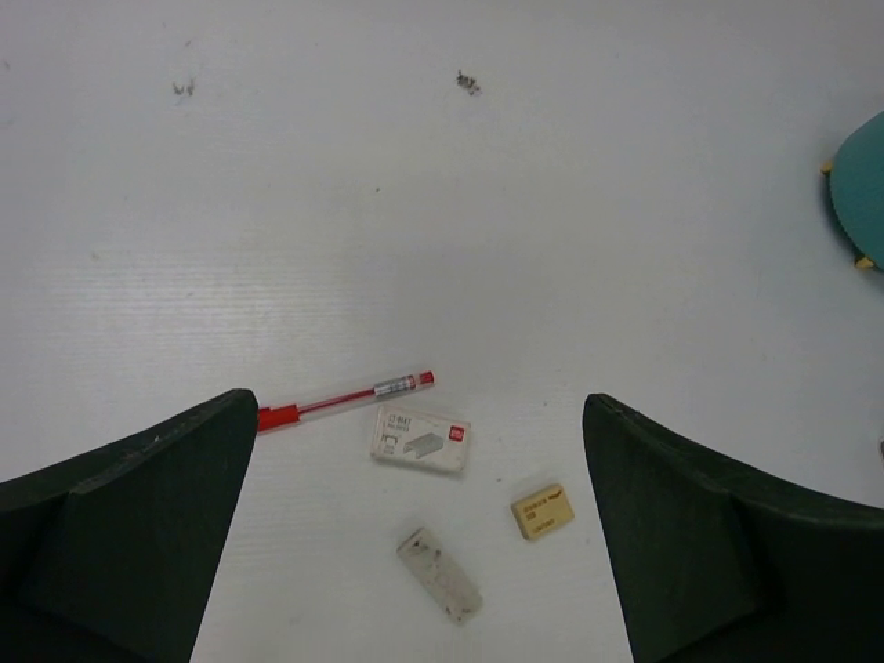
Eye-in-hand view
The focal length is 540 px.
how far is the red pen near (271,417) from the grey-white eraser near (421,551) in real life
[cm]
11.4 cm
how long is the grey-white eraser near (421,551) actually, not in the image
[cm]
5.6 cm
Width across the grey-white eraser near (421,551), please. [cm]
2.0 cm
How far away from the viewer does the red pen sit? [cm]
30.6 cm
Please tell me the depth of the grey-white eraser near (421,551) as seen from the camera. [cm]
30.2 cm
